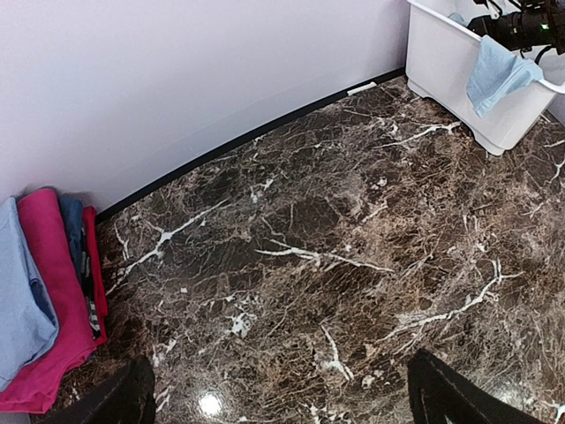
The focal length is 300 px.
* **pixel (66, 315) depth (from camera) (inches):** 11
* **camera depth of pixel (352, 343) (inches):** 12
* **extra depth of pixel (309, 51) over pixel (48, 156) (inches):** 3
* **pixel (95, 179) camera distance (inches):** 16
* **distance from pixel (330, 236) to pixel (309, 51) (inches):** 11
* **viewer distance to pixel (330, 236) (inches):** 15
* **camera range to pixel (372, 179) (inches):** 16
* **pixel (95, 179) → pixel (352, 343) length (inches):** 17
